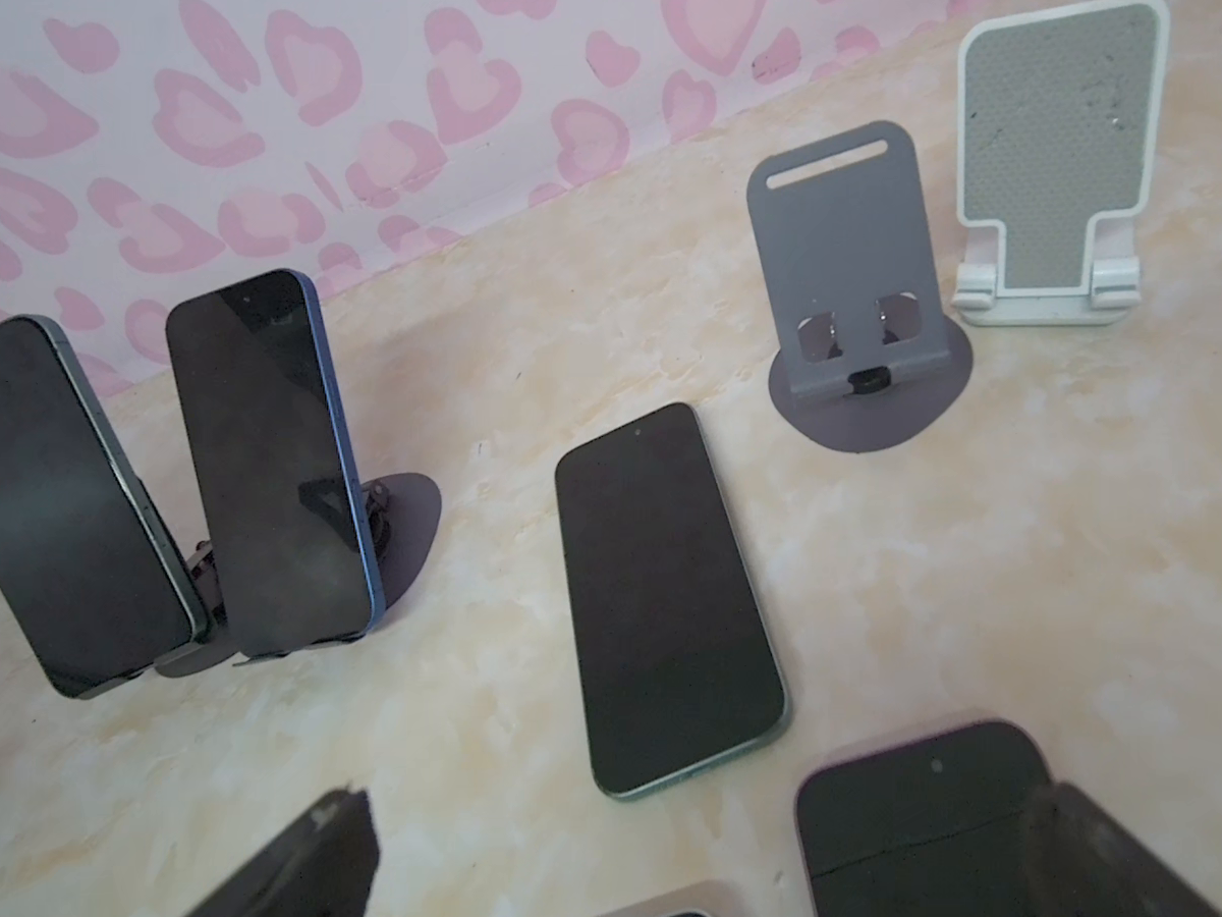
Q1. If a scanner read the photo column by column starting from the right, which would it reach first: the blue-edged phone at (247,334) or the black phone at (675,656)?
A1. The black phone

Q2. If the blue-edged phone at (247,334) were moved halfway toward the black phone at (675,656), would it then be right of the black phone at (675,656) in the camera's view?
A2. No

